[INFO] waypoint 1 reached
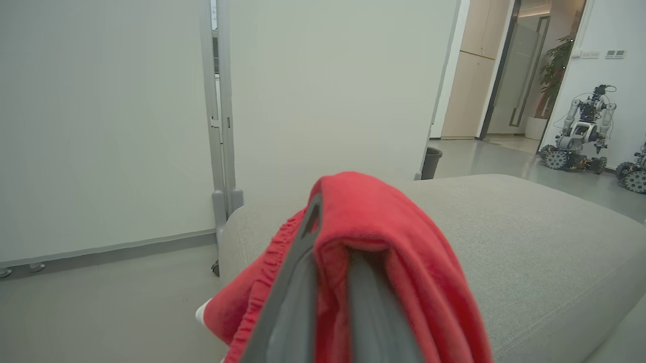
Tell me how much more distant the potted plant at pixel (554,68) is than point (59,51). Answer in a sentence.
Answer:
How much farther the potted plant at pixel (554,68) is than point (59,51) from the camera: 3101mm.
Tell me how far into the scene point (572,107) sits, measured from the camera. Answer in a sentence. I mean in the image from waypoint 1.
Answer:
Relative to the camera, point (572,107) sits at a depth of 2650mm.
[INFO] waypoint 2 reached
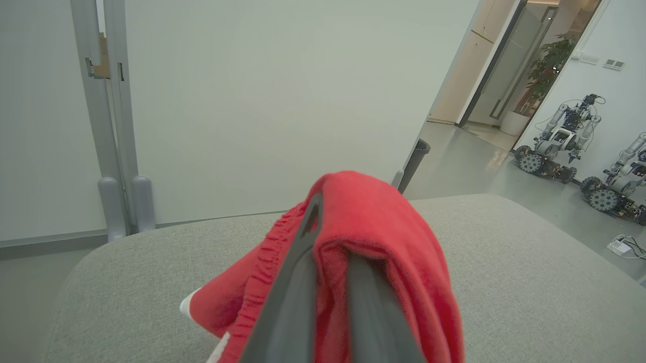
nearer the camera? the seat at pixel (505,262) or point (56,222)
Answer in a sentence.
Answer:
Weighing the seat at pixel (505,262) against point (56,222) for camera distance, the nearer is the seat at pixel (505,262).
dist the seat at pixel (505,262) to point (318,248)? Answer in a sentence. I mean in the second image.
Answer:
The distance separating the seat at pixel (505,262) and point (318,248) is roughly 540mm.
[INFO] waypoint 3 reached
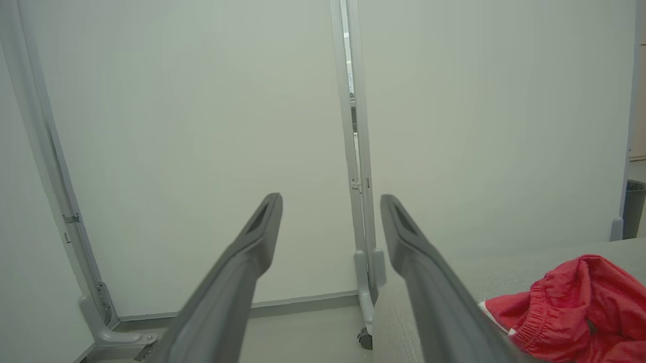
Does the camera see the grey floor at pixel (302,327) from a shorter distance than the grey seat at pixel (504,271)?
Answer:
no
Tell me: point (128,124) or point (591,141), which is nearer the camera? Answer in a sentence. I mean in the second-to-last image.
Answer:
Comparing point (128,124) and point (591,141), the smaller distance from the camera belongs to point (128,124).
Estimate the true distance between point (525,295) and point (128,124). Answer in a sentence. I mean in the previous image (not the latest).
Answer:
A string stretched from point (525,295) to point (128,124) would measure 834mm.
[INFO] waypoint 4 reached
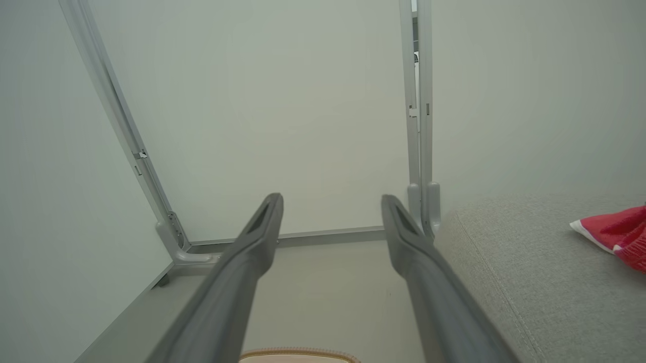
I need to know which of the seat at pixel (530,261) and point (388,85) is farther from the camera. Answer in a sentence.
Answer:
Of the seat at pixel (530,261) and point (388,85), the one with the larger depth is point (388,85).
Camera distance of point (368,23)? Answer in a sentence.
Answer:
The distance between the lens and point (368,23) is 690mm.
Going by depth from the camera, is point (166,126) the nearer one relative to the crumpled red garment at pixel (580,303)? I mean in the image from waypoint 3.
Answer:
no
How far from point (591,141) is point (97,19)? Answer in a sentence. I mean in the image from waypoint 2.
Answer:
Point (591,141) lies at a distance from point (97,19) of about 3848mm.
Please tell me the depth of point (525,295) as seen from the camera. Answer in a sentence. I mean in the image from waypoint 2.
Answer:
The distance between the lens and point (525,295) is 397mm.
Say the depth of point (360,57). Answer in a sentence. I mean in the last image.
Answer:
The z-distance from the camera to point (360,57) is 723mm.
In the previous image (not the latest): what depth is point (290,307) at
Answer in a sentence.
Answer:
Along the camera's viewing axis, point (290,307) is 937mm out.
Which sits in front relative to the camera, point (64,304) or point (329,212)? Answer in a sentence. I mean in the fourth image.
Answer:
Of point (64,304) and point (329,212), nearest the camera position is point (64,304).
